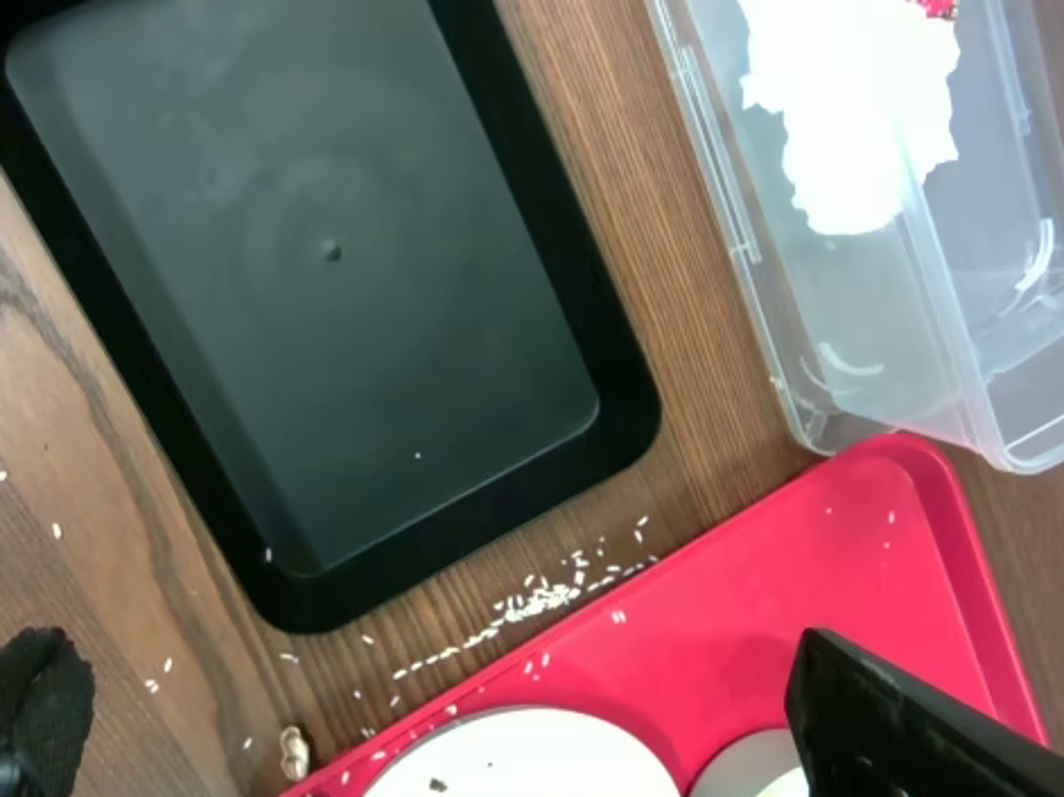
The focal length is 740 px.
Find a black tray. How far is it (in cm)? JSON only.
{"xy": [281, 156], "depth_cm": 30.3}
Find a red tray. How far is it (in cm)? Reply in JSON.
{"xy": [852, 556], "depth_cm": 38.7}
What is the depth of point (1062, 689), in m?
0.435
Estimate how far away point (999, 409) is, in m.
0.323
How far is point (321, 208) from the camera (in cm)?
30.8
